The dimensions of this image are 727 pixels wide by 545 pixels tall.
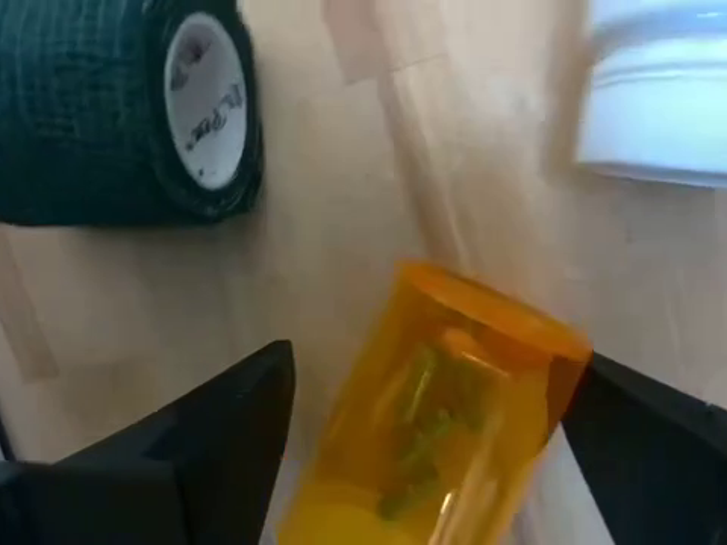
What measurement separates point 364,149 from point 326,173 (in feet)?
0.037

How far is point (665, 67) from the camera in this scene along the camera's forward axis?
8.3 cm

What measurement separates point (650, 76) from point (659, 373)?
0.074 metres

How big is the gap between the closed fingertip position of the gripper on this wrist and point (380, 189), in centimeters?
4.4

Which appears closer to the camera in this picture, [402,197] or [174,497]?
[174,497]

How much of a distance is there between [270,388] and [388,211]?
54mm

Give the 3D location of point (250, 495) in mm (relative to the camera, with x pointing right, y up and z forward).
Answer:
(-18, -37, 80)

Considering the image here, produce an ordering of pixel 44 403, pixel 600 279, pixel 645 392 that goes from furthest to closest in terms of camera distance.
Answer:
pixel 44 403 → pixel 600 279 → pixel 645 392

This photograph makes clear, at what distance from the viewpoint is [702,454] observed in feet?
0.202

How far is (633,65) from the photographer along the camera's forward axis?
0.277 feet

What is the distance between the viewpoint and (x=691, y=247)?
116mm

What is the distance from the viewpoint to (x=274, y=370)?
93 mm

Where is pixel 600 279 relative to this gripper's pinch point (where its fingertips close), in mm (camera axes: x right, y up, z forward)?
(45, 19, 10)

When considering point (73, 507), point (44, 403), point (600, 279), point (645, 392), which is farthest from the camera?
point (44, 403)

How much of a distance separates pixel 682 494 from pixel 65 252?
0.149 meters

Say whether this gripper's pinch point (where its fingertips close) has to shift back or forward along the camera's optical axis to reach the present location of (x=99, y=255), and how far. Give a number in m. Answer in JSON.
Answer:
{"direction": "forward", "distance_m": 0.026}

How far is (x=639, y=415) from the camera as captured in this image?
7.4 centimetres

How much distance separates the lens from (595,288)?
11.9cm

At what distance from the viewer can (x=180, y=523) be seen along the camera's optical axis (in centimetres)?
5.8

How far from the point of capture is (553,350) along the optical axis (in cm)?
8.8

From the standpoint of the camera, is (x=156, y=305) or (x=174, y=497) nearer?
(x=174, y=497)

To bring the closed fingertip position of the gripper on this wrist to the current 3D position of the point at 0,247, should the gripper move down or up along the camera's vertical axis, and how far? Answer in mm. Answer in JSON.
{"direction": "up", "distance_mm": 27}

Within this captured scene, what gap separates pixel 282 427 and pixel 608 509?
6.2cm

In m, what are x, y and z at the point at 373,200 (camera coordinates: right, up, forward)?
(0.003, 0.018, 0.122)

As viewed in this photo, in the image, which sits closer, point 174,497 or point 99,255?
point 174,497

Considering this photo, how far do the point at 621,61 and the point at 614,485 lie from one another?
74mm

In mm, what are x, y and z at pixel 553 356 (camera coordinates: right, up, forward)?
(35, -15, 88)
